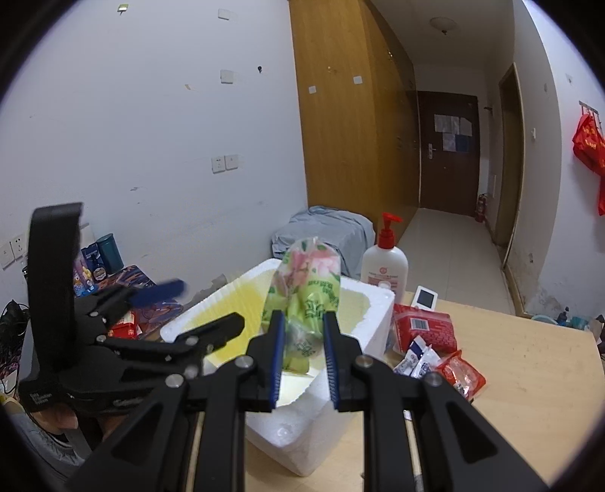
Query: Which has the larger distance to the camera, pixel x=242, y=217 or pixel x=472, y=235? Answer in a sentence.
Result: Ranking pixel x=242, y=217 and pixel x=472, y=235 by depth, the farther comes out as pixel x=472, y=235.
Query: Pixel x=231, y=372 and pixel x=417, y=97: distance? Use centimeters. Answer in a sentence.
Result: The vector from pixel x=231, y=372 to pixel x=417, y=97 has a length of 422 cm.
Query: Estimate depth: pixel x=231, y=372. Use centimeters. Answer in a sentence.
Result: Looking through the camera, pixel x=231, y=372 is about 7 cm away.
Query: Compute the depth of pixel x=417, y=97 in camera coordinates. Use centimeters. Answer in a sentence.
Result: In this image, the depth of pixel x=417, y=97 is roughly 276 cm.
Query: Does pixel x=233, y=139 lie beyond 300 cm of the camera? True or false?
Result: false
